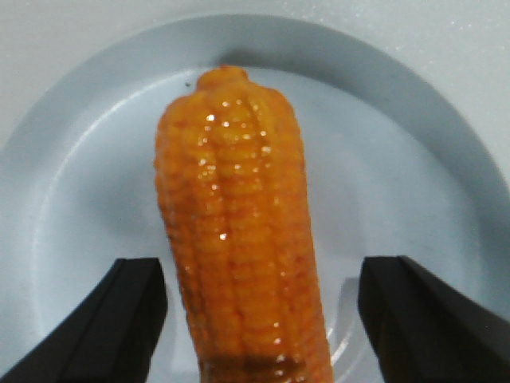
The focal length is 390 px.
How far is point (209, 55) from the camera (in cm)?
13.5
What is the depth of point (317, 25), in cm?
12.6
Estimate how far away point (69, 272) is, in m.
0.146
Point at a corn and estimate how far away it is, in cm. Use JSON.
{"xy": [229, 163], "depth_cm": 9.7}
